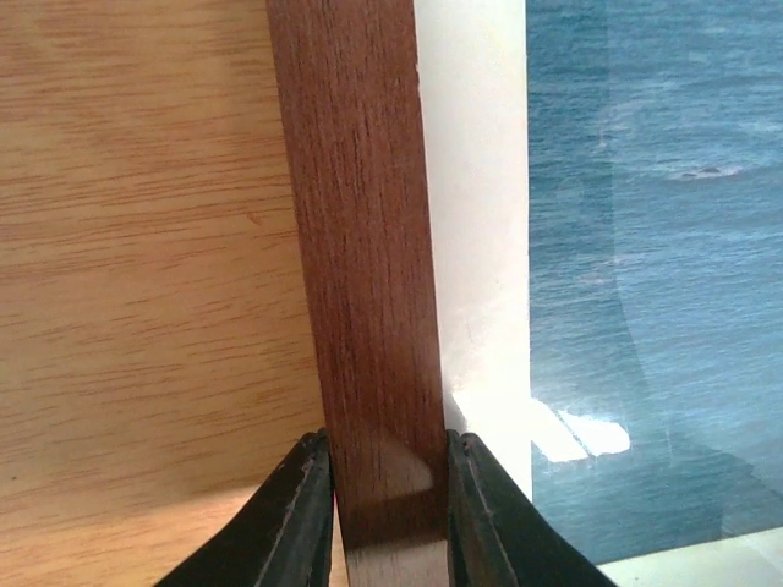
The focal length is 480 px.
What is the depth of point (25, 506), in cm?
9.1
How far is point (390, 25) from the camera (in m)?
0.068
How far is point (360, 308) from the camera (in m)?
0.075
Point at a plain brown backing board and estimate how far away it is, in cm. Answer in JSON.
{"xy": [344, 54], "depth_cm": 6.8}
